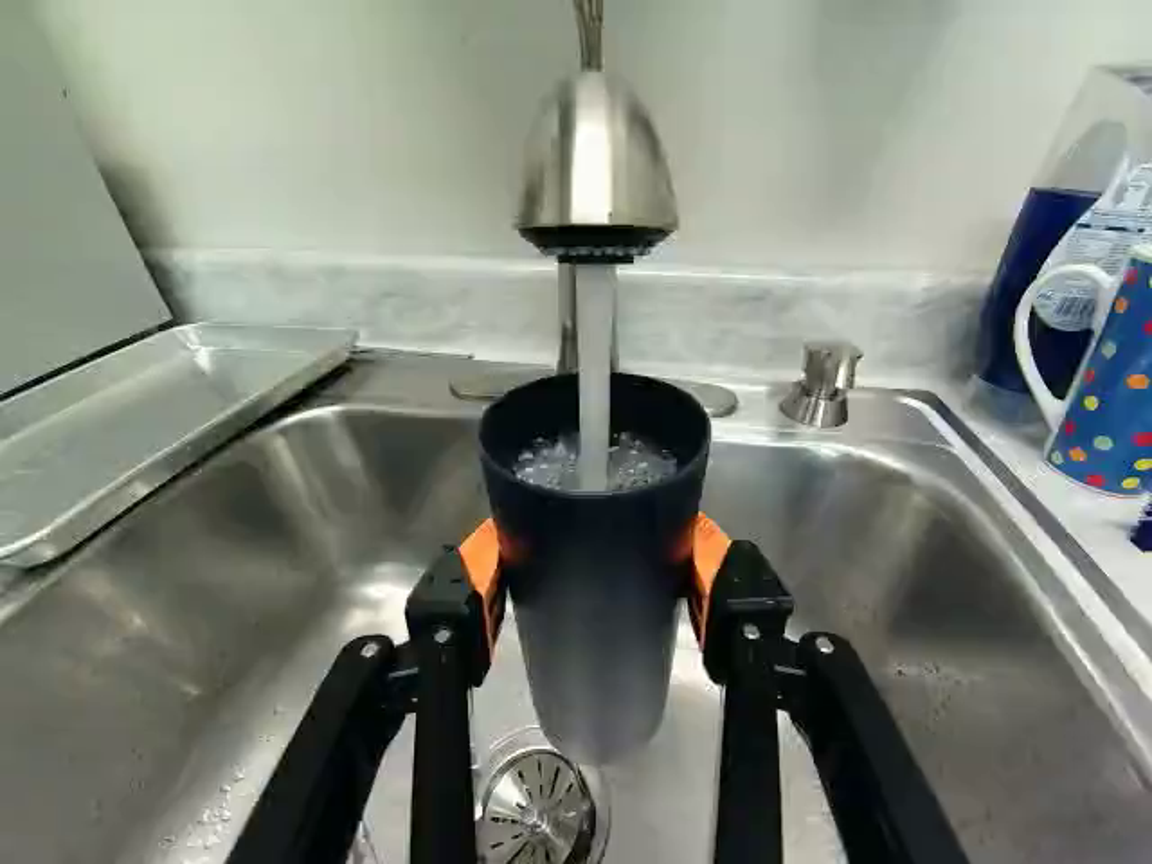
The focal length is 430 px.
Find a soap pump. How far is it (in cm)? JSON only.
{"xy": [823, 382], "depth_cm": 32.9}
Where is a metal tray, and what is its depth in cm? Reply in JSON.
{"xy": [161, 423], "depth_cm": 35.0}
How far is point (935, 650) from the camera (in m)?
0.27
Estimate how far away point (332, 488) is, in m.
0.39
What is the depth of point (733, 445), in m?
0.33
